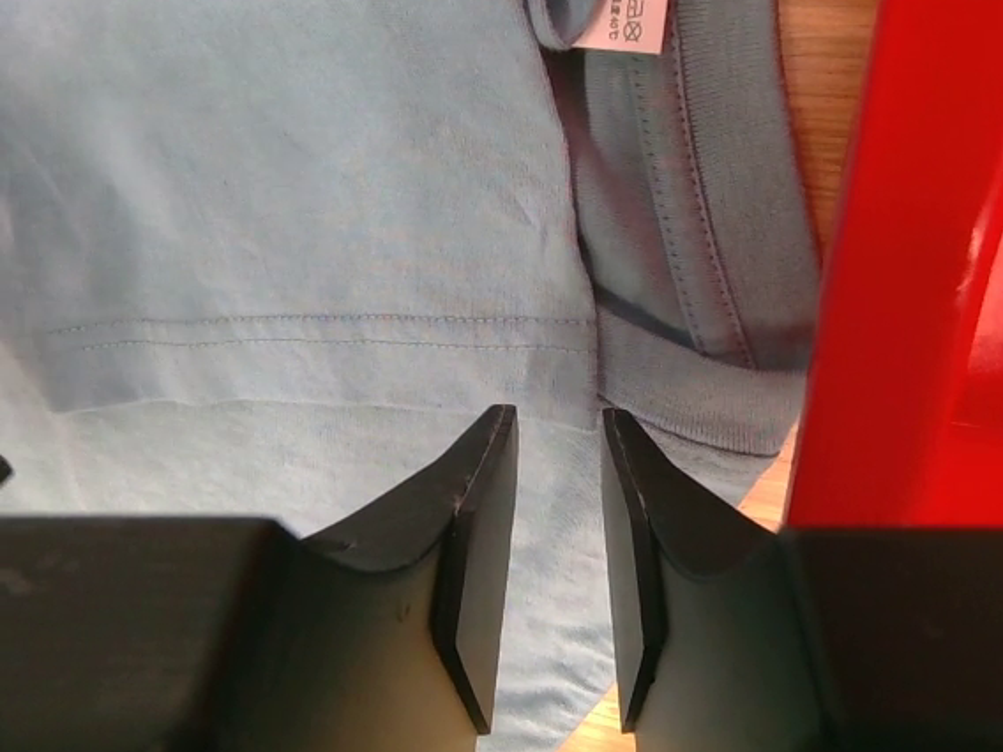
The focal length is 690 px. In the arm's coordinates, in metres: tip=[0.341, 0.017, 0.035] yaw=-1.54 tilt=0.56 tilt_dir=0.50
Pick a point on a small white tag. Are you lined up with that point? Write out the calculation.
Small white tag: pixel (629, 22)
Spot straight below the gripper: (578, 385)
Gap right in the picture ≈ 0.011 m
Gap up in the picture ≈ 0.080 m
Picture right, in the arm's axes = (cos(yaw), sin(yaw)) = (cos(-1.54), sin(-1.54)) = (0.031, -1.000)
Picture up, in the arm's axes = (-sin(yaw), cos(yaw)) = (1.000, 0.031)
Move = gap right × picture right + gap up × picture up = 0.011 × (0.031, -1.000) + 0.080 × (1.000, 0.031) = (0.080, -0.009) m
New position = tip + move = (0.341, 0.017) + (0.080, -0.009) = (0.421, 0.008) m
Distance to move = √(0.080² + (-0.009)²) = 0.081 m
Lined up (within 0.02 m)? 0.081 ≥ 0.02, so no
